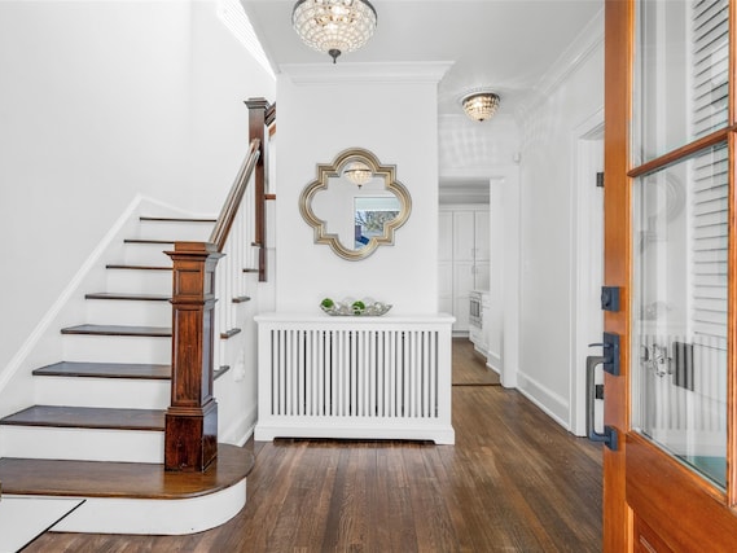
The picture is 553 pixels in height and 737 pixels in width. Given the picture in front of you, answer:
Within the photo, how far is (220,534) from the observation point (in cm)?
184

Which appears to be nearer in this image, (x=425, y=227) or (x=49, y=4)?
(x=49, y=4)

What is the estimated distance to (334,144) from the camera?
3269mm

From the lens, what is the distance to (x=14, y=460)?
1974mm

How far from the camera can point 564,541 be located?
182 cm

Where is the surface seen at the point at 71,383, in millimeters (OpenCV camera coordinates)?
(-1484, 537, 2230)

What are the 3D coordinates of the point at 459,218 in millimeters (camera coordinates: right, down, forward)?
(1484, -957, 7452)

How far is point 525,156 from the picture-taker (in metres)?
4.02

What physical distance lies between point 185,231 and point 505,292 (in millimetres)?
2890

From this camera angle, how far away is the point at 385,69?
124 inches

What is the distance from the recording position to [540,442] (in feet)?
9.59

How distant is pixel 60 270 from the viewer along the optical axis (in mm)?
2502

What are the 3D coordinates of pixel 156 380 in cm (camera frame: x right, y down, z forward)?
(-105, 51, 222)

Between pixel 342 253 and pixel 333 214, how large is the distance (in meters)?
0.29

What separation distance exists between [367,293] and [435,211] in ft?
2.51

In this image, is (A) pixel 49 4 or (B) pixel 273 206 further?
(B) pixel 273 206

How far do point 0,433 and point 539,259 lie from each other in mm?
3591

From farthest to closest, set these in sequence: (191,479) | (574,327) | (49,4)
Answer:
(574,327) > (49,4) > (191,479)

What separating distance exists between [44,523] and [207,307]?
116cm

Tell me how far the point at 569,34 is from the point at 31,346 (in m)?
3.48

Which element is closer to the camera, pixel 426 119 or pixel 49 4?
pixel 49 4

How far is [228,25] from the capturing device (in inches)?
178

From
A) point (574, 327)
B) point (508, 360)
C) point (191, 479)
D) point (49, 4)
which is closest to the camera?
point (191, 479)
